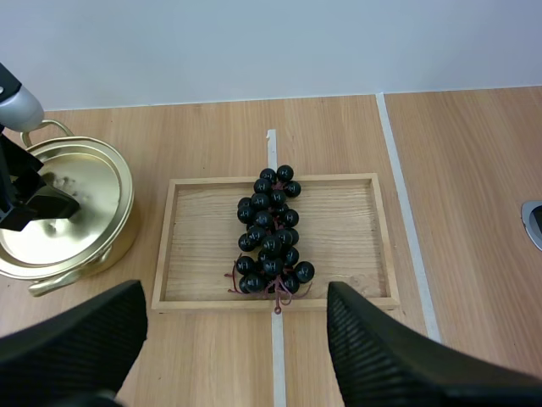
Operator: Camera distance of the surface at (426, 331)?
Robot: about 348 mm
Operator: Is the camera closer to the wooden tray located at (204, 246) than to the surface at (87, 342)? Answer yes or no.
Robot: no
Operator: At what distance from the camera does the surface at (157, 123) appear?
Robot: about 492 mm
Operator: How far does the surface at (354, 51) sit from the surface at (426, 331)?
Robot: about 348 mm
